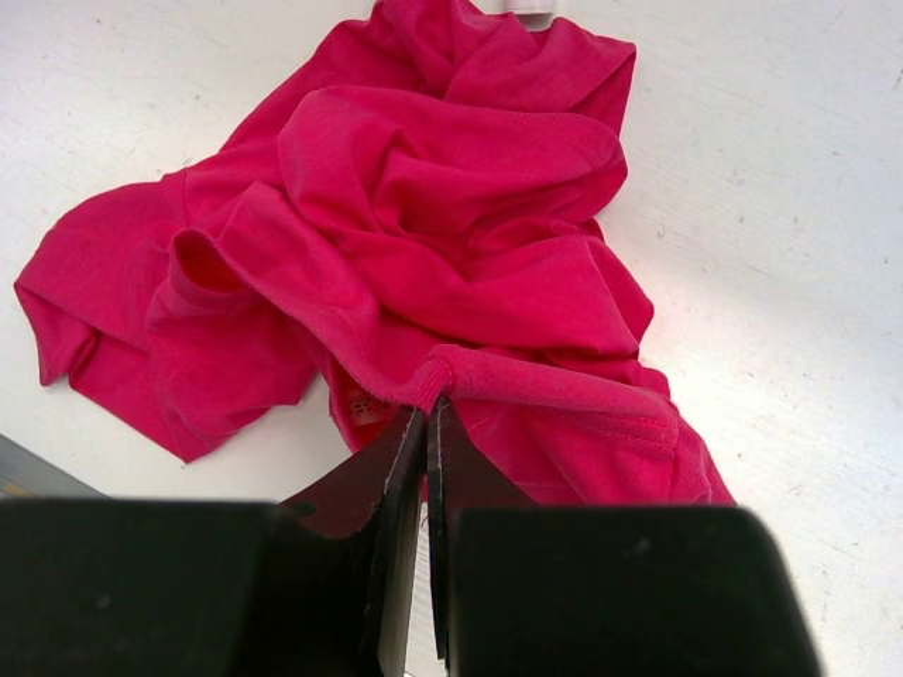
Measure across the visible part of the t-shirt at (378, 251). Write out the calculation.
Actual size: about 33.9 cm
Endpoints: (35, 251), (613, 251)
Apparent size = 613 - 35 = 578 px
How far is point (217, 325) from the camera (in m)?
0.303
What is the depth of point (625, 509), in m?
0.034
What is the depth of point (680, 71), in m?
0.335
